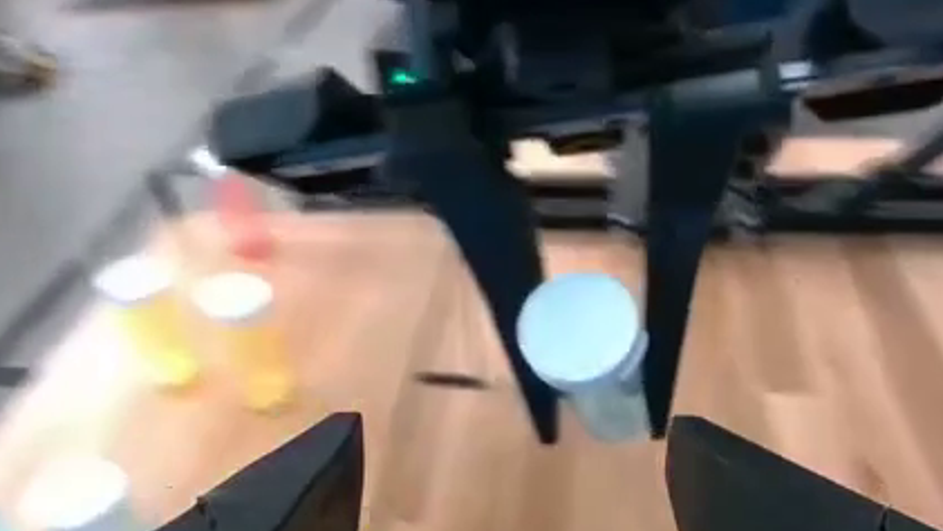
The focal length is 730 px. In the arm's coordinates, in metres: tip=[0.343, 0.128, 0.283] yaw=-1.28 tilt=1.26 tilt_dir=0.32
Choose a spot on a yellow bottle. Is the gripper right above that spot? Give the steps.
Yellow bottle: at (231, 296)
Going straight down, the gripper lands: below the picture
Error right in the picture: about -0.117 m
Error up in the picture: about 0.173 m
Picture right, in the arm's axes = (cos(yaw), sin(yaw)) = (cos(-1.28), sin(-1.28)) = (0.287, -0.958)
Picture up, in the arm's axes = (-sin(yaw), cos(yaw)) = (0.958, 0.287)
Move = error right * picture right + error up * picture up = -0.117 * (0.287, -0.958) + 0.173 * (0.958, 0.287) = (0.132, 0.162) m
Goal = tip + move = (0.343, 0.128) + (0.132, 0.162) = (0.475, 0.290) m
Distance to move = sqrt(0.132^2 + 0.162^2) = 0.209 m
Lined up (within 0.02 m)? 0.209 >= 0.02, so no
